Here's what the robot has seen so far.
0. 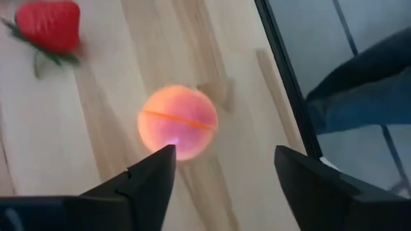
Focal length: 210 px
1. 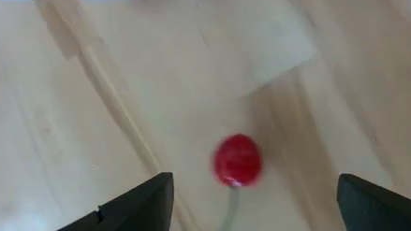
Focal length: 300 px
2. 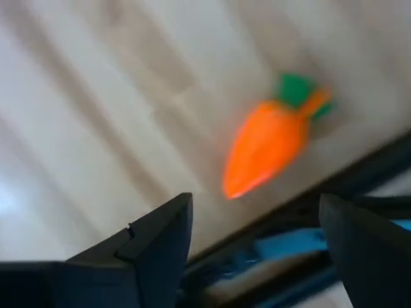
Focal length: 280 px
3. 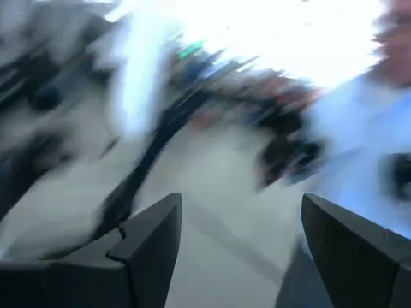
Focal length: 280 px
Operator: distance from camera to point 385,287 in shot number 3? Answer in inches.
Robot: 2.3 in
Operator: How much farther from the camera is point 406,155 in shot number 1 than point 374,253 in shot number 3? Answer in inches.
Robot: 2.5 in
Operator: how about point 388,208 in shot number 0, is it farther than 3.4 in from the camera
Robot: No
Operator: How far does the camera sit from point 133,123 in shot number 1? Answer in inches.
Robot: 6.1 in
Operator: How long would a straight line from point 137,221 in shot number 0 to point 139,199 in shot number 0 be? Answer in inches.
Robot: 0.3 in
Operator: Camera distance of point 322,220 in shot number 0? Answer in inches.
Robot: 2.7 in
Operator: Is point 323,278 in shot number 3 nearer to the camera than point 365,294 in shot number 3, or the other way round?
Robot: Point 365,294 in shot number 3
